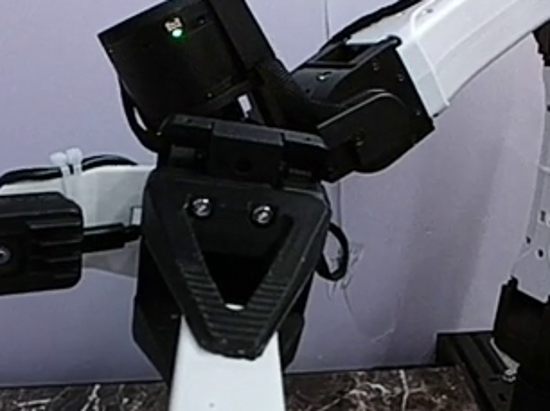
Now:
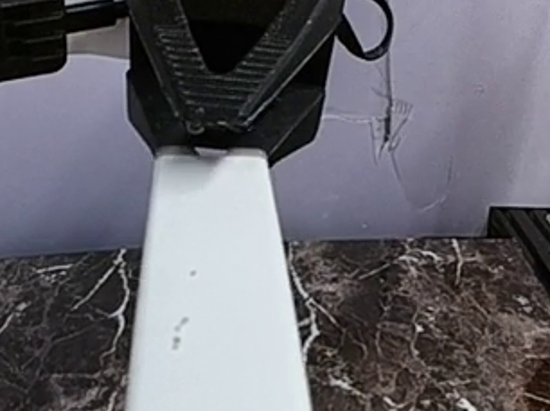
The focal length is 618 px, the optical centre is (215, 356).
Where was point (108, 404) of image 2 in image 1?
out of view
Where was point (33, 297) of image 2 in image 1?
out of view
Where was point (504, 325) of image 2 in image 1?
out of view
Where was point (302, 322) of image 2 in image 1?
out of view
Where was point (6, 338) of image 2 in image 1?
out of view
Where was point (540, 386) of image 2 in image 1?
out of view
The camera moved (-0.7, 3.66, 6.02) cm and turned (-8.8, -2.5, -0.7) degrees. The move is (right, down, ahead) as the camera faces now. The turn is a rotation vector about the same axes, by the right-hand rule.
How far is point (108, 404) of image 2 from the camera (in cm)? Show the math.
Same point in image 1: out of view, so can't triangulate
Depth ≈ 44.1 cm
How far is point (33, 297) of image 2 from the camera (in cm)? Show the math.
Same point in image 1: out of view, so can't triangulate
Depth ≈ 58.1 cm
